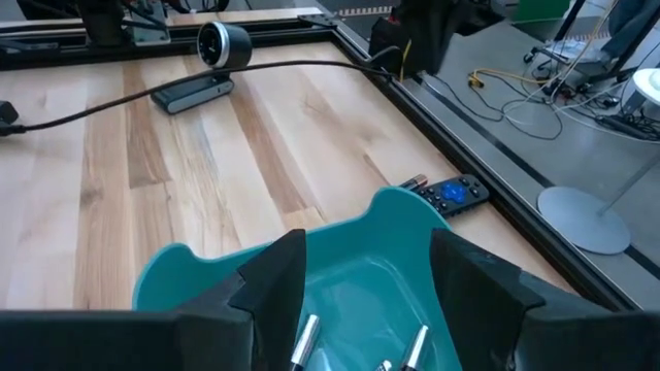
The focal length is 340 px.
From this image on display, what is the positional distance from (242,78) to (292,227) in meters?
0.295

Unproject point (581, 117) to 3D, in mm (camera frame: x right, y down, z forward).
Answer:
(1799, -510, 2411)

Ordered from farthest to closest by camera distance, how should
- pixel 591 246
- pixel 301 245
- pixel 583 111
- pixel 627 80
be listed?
pixel 627 80, pixel 583 111, pixel 591 246, pixel 301 245

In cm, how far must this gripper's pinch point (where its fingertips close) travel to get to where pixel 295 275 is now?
3.0

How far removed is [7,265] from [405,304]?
32.8 cm

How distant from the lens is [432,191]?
0.350 metres

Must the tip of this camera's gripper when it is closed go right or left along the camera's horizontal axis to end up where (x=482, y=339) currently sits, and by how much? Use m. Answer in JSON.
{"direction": "right", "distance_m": 0.021}

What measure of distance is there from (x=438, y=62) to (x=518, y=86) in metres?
2.770

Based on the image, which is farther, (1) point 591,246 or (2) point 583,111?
(2) point 583,111

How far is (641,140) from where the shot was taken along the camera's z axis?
227.2 cm

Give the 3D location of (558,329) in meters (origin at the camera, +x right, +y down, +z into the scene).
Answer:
(0.034, 0.021, 0.050)

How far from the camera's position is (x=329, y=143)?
1.377 feet

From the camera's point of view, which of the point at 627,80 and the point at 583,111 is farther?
the point at 627,80

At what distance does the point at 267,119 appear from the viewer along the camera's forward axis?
443 mm

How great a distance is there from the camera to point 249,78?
0.512 metres

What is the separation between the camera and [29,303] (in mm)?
249

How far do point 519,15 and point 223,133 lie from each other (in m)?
4.166

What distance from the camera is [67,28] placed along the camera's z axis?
53.1 centimetres

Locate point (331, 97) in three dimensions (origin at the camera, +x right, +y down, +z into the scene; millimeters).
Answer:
(-6, -135, 498)

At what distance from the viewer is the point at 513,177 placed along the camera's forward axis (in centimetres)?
186.8

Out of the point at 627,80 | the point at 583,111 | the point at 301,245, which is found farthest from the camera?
the point at 627,80

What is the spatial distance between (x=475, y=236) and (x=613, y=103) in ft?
10.227

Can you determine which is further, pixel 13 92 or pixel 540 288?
pixel 13 92

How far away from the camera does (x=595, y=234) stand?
61.59 inches

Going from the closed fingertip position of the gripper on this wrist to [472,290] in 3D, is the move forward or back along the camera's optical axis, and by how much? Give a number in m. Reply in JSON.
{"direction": "back", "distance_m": 0.034}

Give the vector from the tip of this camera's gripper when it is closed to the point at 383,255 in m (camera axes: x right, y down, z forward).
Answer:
(0.032, 0.042, 0.187)
